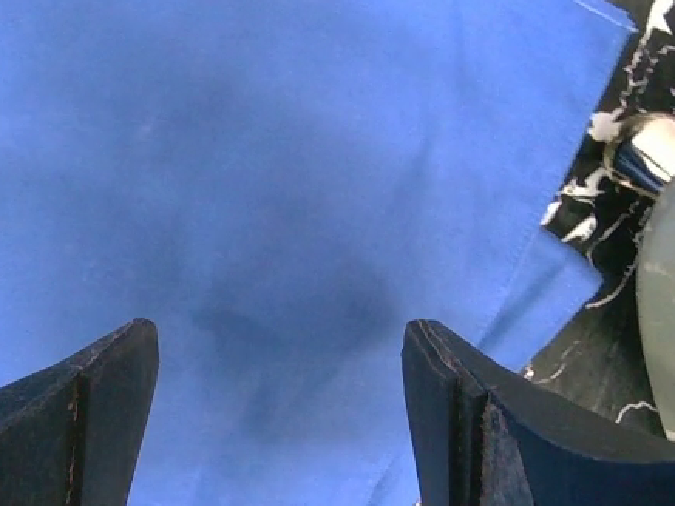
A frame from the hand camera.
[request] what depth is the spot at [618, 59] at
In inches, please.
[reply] About 7.7 inches from the camera.
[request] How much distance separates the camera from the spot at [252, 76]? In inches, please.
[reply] 6.5 inches from the camera.
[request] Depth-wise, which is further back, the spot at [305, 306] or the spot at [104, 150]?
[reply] The spot at [305, 306], it's more distant.
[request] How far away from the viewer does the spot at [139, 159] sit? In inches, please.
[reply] Maybe 6.5 inches.
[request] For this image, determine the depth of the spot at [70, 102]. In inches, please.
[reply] 6.2 inches from the camera.
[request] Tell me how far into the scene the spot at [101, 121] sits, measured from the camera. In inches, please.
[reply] I'd estimate 6.3 inches.
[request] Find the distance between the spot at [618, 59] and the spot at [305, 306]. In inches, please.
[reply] Close to 4.9 inches.
